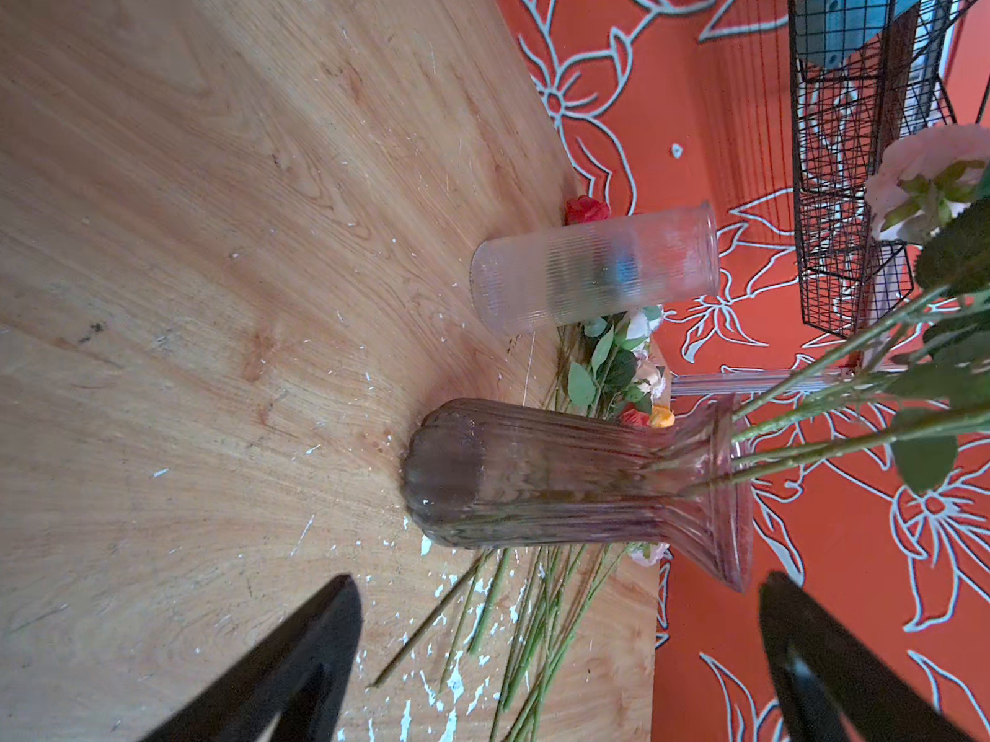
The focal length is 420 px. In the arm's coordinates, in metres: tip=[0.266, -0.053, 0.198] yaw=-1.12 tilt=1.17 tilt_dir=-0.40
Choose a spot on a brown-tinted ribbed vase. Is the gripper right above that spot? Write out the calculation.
Brown-tinted ribbed vase: at (512, 474)
Spot straight below the gripper: (176, 524)
Error right in the picture ≈ 0.129 m
Error up in the picture ≈ 0.014 m
Picture right, in the arm's axes = (cos(yaw), sin(yaw)) = (cos(-1.12), sin(-1.12)) = (0.436, -0.900)
Picture up, in the arm's axes = (-sin(yaw), cos(yaw)) = (0.900, 0.436)
Move = error right × picture right + error up × picture up = 0.129 × (0.436, -0.900) + 0.014 × (0.900, 0.436) = (0.069, -0.110) m
Target = tip + move = (0.266, -0.053) + (0.069, -0.110) = (0.335, -0.163) m
Distance to move = √(0.069² + (-0.110)²) = 0.130 m
Lined up (within 0.02 m)? 0.130 ≥ 0.02, so no
